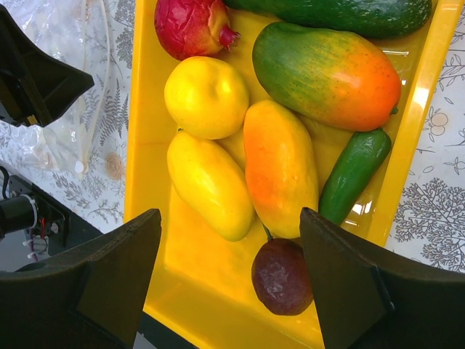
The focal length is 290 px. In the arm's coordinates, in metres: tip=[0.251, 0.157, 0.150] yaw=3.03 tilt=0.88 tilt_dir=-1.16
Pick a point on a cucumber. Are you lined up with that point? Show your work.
Cucumber: pixel (367, 149)
Going straight down, the gripper lands at: (284, 190)
Gap right in the image ≈ 0.053 m
Gap up in the image ≈ 0.032 m
Image right, in the arm's axes = (cos(yaw), sin(yaw)) = (cos(3.03), sin(3.03)) = (-0.994, 0.111)
Image up, in the arm's axes = (-sin(yaw), cos(yaw)) = (-0.111, -0.994)
Move = gap right · image right + gap up · image up = 0.053 · (-0.994, 0.111) + 0.032 · (-0.111, -0.994) = (-0.056, -0.026) m
Target = tip + move = (0.251, 0.157) + (-0.056, -0.026) = (0.195, 0.131) m
Distance to move = √((-0.056)² + (-0.026)²) = 0.062 m
Lined up (within 0.02 m)? 0.062 ≥ 0.02, so no
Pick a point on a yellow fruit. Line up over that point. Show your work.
Yellow fruit: pixel (205, 90)
Going straight down, the gripper lands at: (284, 190)
Gap right in the image ≈ -0.067 m
Gap up in the image ≈ 0.078 m
Image right, in the arm's axes = (cos(yaw), sin(yaw)) = (cos(3.03), sin(3.03)) = (-0.994, 0.111)
Image up, in the arm's axes = (-sin(yaw), cos(yaw)) = (-0.111, -0.994)
Move = gap right · image right + gap up · image up = -0.067 · (-0.994, 0.111) + 0.078 · (-0.111, -0.994) = (0.058, -0.085) m
Target = tip + move = (0.251, 0.157) + (0.058, -0.085) = (0.309, 0.072) m
Distance to move = √(0.058² + (-0.085)²) = 0.103 m
Lined up before moving (within 0.02 m)? 0.103 ≥ 0.02, so no
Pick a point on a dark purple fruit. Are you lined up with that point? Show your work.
Dark purple fruit: pixel (280, 273)
Going straight down, the gripper lands at: (284, 190)
Gap right in the image ≈ -0.005 m
Gap up in the image ≈ -0.071 m
Image right, in the arm's axes = (cos(yaw), sin(yaw)) = (cos(3.03), sin(3.03)) = (-0.994, 0.111)
Image up, in the arm's axes = (-sin(yaw), cos(yaw)) = (-0.111, -0.994)
Move = gap right · image right + gap up · image up = -0.005 · (-0.994, 0.111) + (-0.071) · (-0.111, -0.994) = (0.013, 0.070) m
Target = tip + move = (0.251, 0.157) + (0.013, 0.070) = (0.264, 0.227) m
Distance to move = √(0.013² + 0.070²) = 0.071 m
Lined up (within 0.02 m)? 0.071 ≥ 0.02, so no
